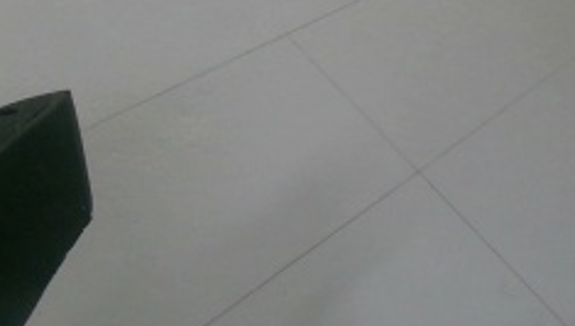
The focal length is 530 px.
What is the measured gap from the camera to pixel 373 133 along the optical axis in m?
0.231

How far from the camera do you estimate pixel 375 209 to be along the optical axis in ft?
0.691

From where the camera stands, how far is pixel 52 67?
0.750 ft

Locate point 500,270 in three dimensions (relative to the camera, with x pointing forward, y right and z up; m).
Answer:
(0.203, 0.083, -0.042)

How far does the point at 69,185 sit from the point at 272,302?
117mm

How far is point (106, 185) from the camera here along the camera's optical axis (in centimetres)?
20.3

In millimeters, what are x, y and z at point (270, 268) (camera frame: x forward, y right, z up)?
(193, -6, -38)

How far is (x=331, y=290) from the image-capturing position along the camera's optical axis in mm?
191

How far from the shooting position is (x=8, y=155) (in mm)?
69

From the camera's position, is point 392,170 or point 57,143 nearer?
point 57,143

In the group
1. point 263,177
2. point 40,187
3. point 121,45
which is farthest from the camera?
point 121,45

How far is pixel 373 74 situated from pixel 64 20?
0.143 m

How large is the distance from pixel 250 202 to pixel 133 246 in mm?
46

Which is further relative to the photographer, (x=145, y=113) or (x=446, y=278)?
(x=145, y=113)

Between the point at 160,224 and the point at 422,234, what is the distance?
10.0 centimetres

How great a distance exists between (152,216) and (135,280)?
0.081 feet

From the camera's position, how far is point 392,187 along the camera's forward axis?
217 mm

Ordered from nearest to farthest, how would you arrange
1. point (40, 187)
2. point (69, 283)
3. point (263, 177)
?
point (40, 187), point (69, 283), point (263, 177)

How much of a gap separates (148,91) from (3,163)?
0.165 meters

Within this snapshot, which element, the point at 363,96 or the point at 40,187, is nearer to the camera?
the point at 40,187

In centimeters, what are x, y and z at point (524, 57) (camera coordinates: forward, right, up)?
(26.6, 12.3, 5.4)

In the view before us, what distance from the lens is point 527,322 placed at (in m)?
0.193

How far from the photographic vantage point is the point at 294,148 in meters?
0.222
